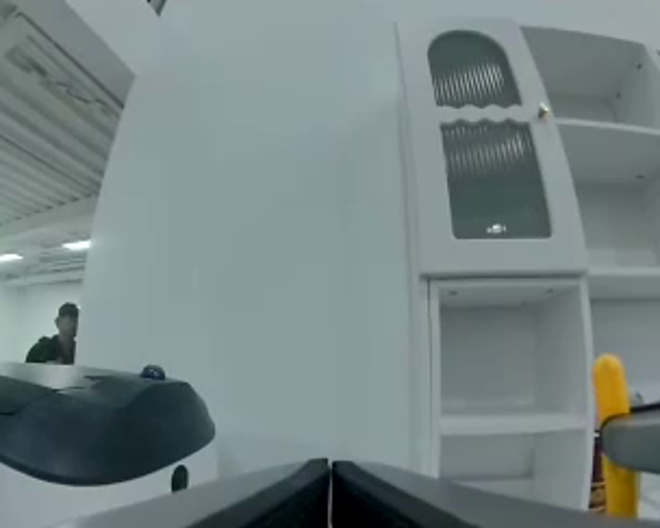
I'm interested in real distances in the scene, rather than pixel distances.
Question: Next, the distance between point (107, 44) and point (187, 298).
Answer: My estimate is 123.1 cm.

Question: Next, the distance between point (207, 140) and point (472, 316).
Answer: My estimate is 102.7 cm.

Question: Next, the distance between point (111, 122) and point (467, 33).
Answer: My estimate is 224.6 cm.

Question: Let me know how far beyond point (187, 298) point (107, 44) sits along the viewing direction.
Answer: My estimate is 20.7 cm.

